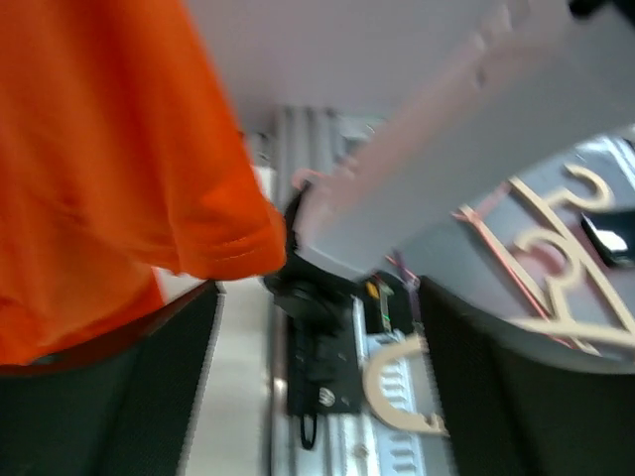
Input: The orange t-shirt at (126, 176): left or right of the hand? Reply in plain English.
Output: In the photo, the orange t-shirt at (126, 176) is found to the left of the gripper.
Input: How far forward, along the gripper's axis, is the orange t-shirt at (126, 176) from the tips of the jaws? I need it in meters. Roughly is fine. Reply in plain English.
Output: The approach-axis offset between the TCP and the orange t-shirt at (126, 176) is 0.04m.
